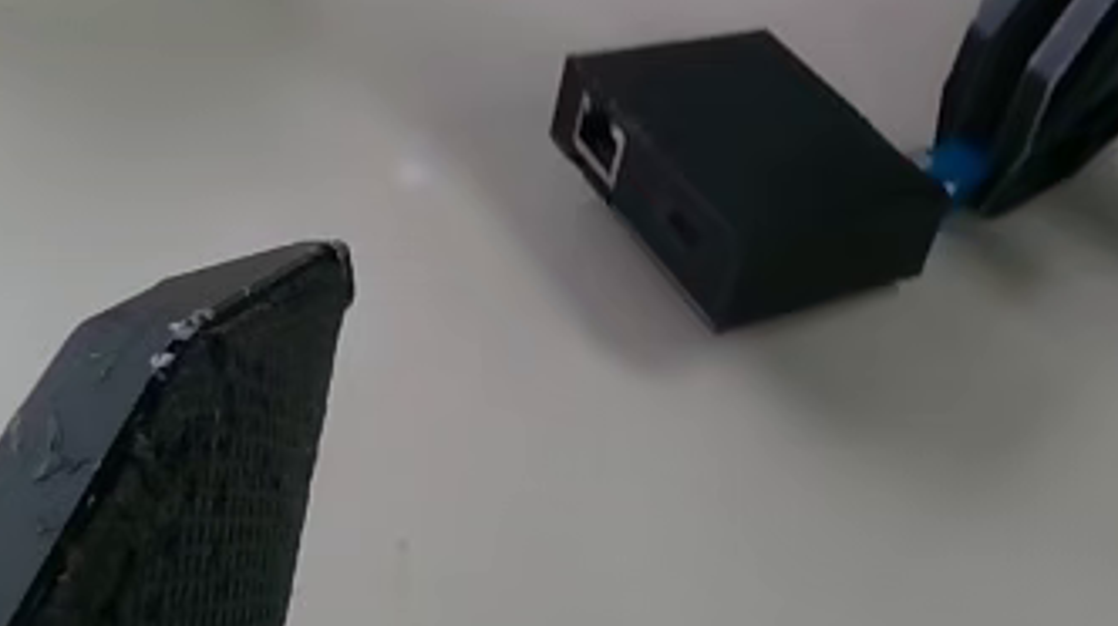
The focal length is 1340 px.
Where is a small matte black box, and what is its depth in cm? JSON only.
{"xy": [755, 180], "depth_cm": 20.4}
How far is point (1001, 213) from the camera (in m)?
0.233
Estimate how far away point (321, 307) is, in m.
0.095
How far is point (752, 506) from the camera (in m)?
0.184
